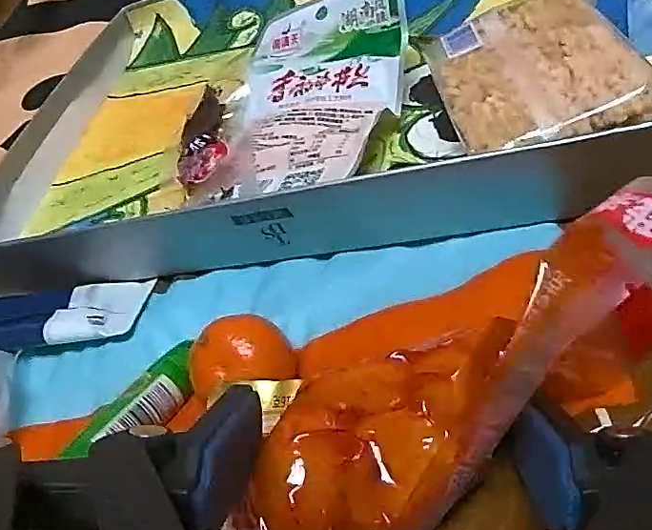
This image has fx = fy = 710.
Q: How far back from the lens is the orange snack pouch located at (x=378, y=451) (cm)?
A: Approx. 11.7 centimeters.
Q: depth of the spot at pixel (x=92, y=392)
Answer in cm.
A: Approx. 25.6 centimeters.
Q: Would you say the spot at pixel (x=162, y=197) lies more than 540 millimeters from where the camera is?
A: No.
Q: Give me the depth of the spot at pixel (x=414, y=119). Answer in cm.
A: Approx. 31.7 centimeters.
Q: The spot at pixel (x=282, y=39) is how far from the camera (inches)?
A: Approx. 14.3 inches.
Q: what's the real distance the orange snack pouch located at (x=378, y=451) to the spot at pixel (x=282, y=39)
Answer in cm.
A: Approx. 28.9 centimeters.
